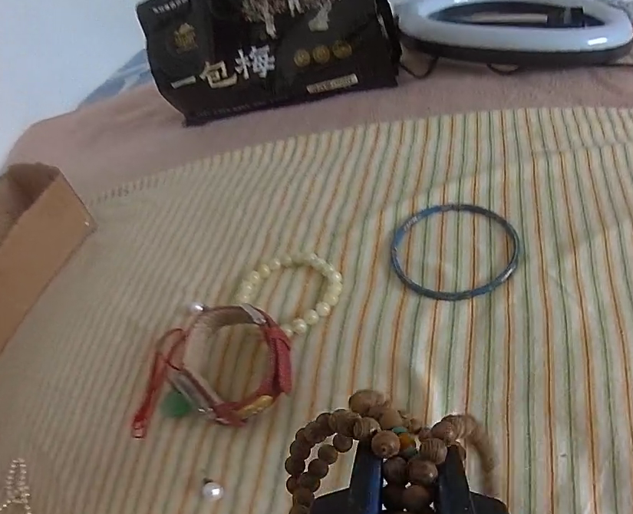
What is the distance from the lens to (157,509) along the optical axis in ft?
0.658

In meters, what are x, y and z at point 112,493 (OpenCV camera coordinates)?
(-0.115, 0.119, 0.214)

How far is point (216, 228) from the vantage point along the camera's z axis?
335mm

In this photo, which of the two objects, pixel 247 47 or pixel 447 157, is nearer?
pixel 447 157

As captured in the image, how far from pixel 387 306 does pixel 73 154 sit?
0.526 meters

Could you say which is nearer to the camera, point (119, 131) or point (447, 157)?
point (447, 157)

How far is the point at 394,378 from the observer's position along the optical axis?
0.210 metres

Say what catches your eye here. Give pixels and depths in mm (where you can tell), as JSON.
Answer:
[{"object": "red-strapped watch", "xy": [235, 368], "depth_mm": 243}, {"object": "black printed bag", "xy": [274, 38], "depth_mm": 408}, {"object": "loose pearl", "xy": [212, 492], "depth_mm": 195}, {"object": "cream bead bracelet", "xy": [293, 288]}, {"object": "blue bangle", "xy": [456, 253]}, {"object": "green pendant", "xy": [174, 406], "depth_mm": 239}]

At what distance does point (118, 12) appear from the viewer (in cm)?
91.1

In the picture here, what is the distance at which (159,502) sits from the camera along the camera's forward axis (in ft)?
0.664

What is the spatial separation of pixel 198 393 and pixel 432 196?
176 mm

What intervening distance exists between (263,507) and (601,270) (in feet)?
0.671

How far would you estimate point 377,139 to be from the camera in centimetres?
34.6

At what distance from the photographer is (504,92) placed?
36.1cm

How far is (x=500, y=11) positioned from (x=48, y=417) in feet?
2.028

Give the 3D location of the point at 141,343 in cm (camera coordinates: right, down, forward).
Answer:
(-11.1, 5.0, 28.0)

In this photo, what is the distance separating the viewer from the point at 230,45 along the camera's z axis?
1.374 feet

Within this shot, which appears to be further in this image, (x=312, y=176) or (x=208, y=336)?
(x=312, y=176)
